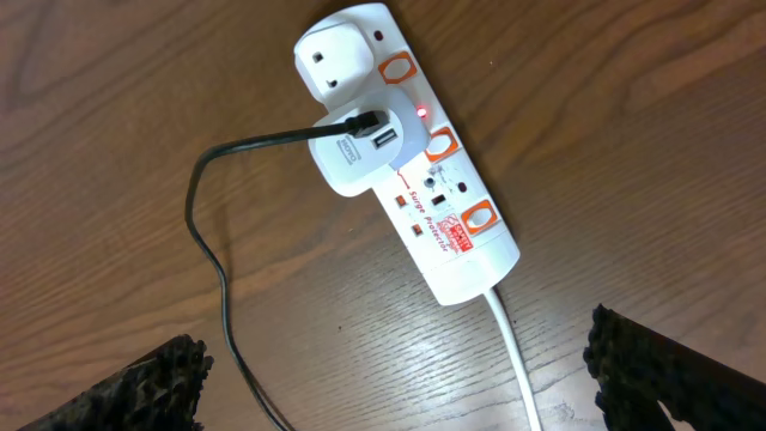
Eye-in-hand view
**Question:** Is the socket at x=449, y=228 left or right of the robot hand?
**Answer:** right

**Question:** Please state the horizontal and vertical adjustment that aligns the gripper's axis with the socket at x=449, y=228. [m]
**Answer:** It's 0.045m right and 0.045m down.

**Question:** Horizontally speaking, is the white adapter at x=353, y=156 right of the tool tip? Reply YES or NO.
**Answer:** NO

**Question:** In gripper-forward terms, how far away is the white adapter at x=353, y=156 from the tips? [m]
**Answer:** 0.147m along the approach axis.

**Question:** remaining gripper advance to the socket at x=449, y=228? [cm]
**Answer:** Around 15.9cm to go.

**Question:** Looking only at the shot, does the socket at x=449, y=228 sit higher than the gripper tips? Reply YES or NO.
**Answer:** YES.

